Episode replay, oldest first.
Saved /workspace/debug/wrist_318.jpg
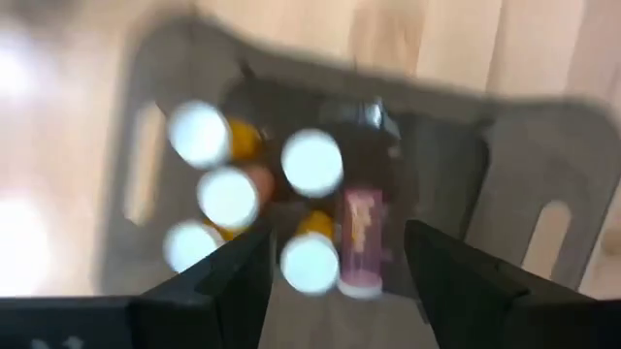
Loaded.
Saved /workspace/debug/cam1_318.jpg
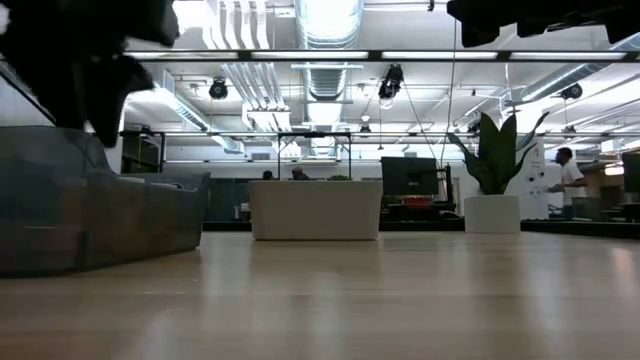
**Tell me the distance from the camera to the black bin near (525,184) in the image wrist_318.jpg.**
20.0 cm

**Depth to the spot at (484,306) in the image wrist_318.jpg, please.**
6.5 cm

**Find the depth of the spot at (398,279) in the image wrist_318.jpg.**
21.3 cm

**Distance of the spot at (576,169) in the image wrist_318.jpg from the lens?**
19.6 cm

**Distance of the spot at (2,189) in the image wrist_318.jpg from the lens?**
22.3 cm

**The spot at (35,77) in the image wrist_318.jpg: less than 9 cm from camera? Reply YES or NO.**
NO

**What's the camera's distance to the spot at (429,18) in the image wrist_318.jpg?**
18.9 cm

